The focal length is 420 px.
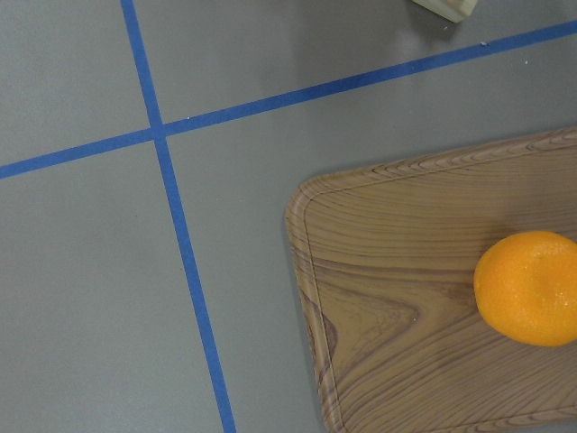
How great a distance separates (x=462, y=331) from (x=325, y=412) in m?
0.121

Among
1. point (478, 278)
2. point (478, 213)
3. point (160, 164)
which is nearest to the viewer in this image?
point (478, 278)

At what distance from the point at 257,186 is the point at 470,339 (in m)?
0.200

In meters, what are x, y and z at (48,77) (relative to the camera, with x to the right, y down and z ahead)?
(-0.196, -0.115, 0.341)

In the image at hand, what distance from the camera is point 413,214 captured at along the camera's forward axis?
1.034 feet

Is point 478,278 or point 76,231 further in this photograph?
point 76,231

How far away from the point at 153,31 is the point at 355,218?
220 mm

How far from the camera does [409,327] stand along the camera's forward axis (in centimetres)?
31.6

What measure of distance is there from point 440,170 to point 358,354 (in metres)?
0.152

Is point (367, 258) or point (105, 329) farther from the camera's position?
point (105, 329)

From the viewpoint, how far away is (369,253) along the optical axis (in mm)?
317

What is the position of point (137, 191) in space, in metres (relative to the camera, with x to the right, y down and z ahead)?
(-0.122, -0.022, 0.339)

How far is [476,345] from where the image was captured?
1.031 feet

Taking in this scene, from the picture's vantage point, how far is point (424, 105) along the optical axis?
1.079ft

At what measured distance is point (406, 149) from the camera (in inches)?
13.00

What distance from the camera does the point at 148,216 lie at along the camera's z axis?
1.112ft

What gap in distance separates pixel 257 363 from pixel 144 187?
0.169m

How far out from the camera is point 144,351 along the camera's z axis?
1.117ft

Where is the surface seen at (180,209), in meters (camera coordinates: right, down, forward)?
(-0.087, -0.007, 0.338)

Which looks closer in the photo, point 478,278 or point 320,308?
point 478,278

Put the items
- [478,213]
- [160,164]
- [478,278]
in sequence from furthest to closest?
[160,164]
[478,213]
[478,278]

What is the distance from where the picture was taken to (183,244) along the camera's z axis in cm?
33.8
